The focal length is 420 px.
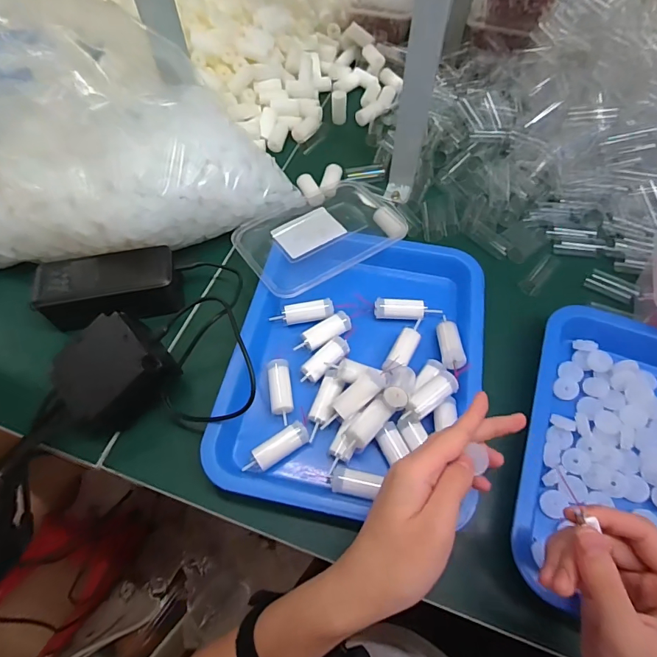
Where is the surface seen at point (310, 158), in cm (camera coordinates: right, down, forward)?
(-2.4, -22.3, 55.7)

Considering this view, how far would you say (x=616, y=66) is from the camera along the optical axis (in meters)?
0.535

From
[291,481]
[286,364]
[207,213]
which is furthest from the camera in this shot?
[207,213]

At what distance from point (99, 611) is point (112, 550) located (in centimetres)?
11.4

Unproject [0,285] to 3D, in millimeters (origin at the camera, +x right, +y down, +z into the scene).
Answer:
(-391, -52, 506)

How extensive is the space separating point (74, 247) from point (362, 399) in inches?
12.66

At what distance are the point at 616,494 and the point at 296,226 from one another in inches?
15.26

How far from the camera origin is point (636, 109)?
513 millimetres

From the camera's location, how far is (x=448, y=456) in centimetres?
26.4

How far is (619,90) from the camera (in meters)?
0.522

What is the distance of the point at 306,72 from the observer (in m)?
0.631

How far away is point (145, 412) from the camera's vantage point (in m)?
0.383

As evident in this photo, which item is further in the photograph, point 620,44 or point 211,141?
point 620,44

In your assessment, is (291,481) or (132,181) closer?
(291,481)

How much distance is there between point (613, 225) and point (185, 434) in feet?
1.669

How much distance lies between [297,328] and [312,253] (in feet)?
0.273

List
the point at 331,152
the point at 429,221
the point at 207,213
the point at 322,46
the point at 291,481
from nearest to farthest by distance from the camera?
the point at 291,481, the point at 207,213, the point at 429,221, the point at 331,152, the point at 322,46

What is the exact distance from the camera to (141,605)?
2.620ft

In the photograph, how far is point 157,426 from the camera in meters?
0.385

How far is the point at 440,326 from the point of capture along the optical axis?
16.48 inches

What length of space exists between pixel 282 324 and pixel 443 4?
0.322 metres

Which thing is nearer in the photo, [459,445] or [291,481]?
[459,445]

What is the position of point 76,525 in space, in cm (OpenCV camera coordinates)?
(-49.7, 38.8, 83.6)
